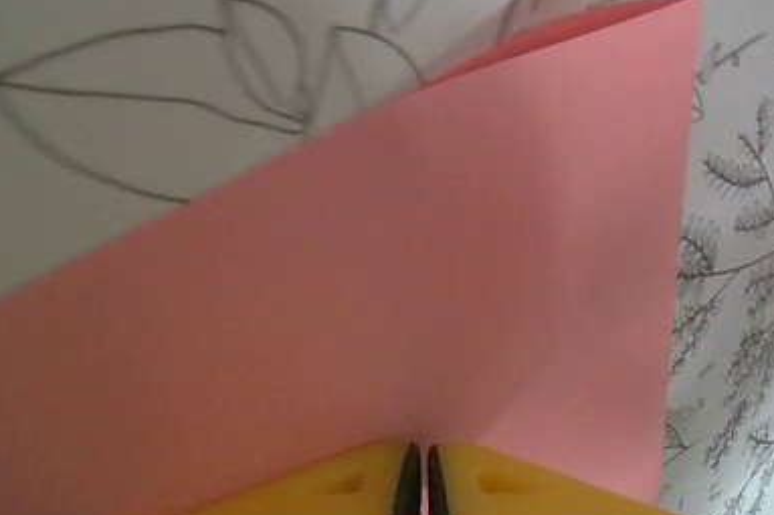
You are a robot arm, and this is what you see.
What's the camera's distance to the sheet near <421, 249>?
Options: 8.2 centimetres | 5.3 centimetres
=> 8.2 centimetres
Give the vertical distance between the gripper's pointing direction and the sheet near <421, 249> in the hand-mounted camera view.
Options: 3.1 centimetres up | 3.1 centimetres down
=> 3.1 centimetres up
